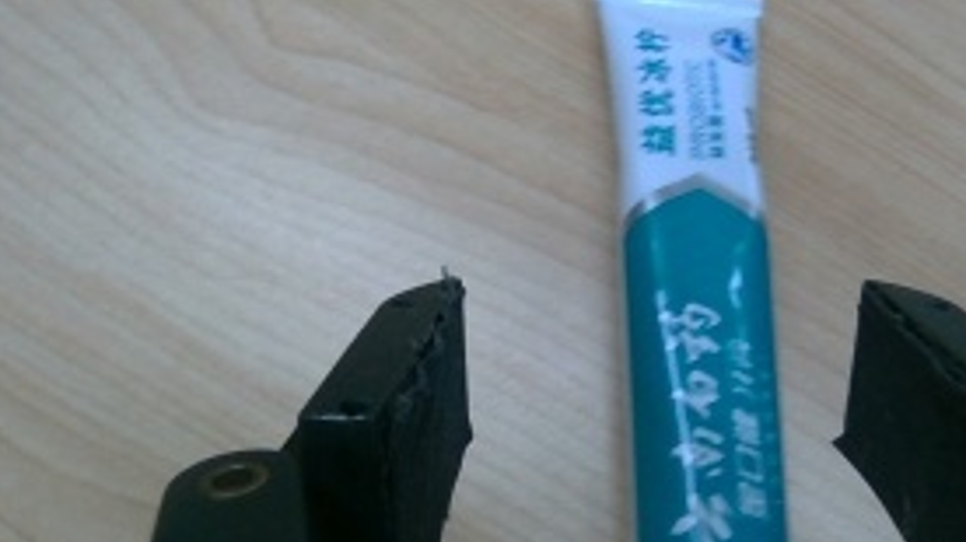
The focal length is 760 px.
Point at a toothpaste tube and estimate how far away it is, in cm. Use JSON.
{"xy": [680, 33], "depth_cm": 19.4}
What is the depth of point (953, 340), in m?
0.08
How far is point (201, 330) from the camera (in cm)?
17.3
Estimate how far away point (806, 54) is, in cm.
21.2
